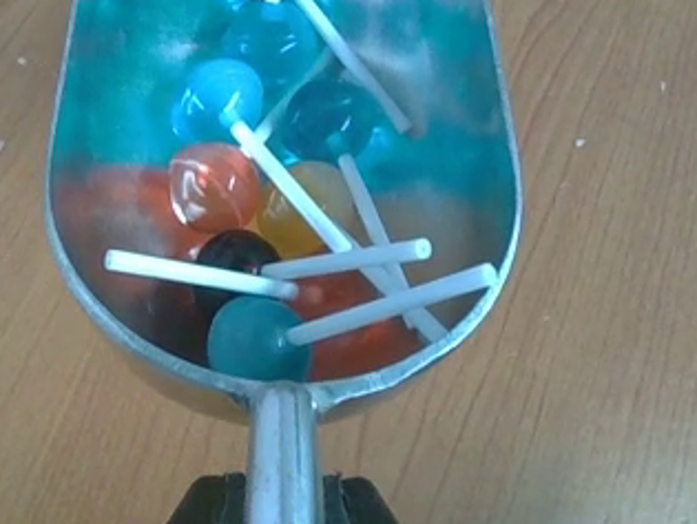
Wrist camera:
Estimate how far pixel [543, 253] lies from pixel [571, 410] in the physical scene. [inches] Round it. Return JSON.
Answer:
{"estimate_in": 2}
Who's farther from the camera here, pixel [308, 458] or pixel [58, 354]? Return JSON.
Answer:
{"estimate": "pixel [58, 354]"}
Which object has the greater depth, pixel [633, 441] or pixel [377, 516]? Return JSON.
Answer:
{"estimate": "pixel [633, 441]"}
Of pixel [571, 410] and pixel [543, 23], which one is farther from the camera? Return JSON.
Answer:
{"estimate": "pixel [543, 23]"}
depth of pixel [543, 253]
[inches] Round it. Return JSON.
Answer:
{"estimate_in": 12}
